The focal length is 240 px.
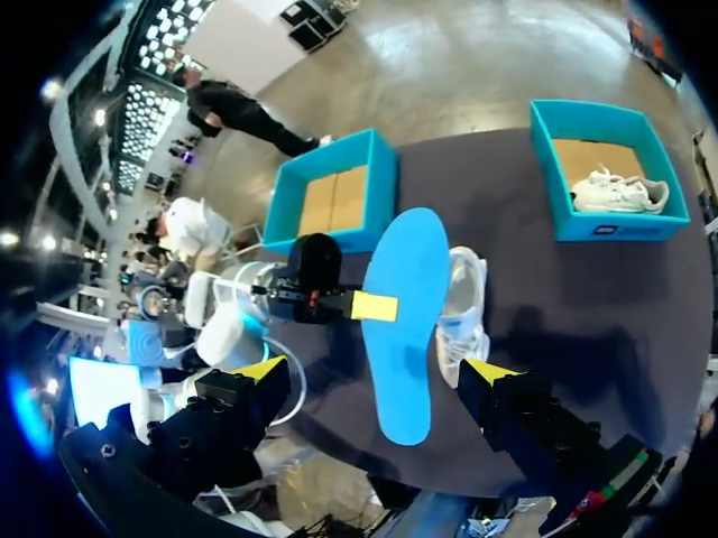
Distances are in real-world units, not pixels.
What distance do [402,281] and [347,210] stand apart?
1.721 feet

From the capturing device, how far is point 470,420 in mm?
426

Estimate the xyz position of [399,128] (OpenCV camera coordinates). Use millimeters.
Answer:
(204, -1209, 1662)

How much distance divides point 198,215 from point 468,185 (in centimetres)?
206.3

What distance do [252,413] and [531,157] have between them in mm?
684

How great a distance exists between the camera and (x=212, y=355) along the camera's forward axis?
0.290 m

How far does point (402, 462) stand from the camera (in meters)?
0.473

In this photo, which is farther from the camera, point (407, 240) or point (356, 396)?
point (356, 396)

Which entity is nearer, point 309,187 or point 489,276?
point 489,276

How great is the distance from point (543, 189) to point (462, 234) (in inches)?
9.47

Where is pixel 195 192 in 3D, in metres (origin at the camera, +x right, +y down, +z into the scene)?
(-4.142, -1.929, 4.050)

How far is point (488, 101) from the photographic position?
131.1 cm

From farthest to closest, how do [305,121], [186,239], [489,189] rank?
[305,121], [186,239], [489,189]

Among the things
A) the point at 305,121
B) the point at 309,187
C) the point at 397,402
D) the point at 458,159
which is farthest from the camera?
the point at 305,121

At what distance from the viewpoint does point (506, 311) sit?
1.450 ft

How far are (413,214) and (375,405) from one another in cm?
50.2

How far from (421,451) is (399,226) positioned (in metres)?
0.539

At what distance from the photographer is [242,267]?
355 mm

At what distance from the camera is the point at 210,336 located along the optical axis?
302mm

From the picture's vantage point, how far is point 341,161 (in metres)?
0.680

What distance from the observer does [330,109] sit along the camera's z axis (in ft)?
7.244

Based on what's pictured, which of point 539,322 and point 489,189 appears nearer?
point 539,322

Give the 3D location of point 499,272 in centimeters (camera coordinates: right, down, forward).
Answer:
(27.0, -0.6, 46.2)
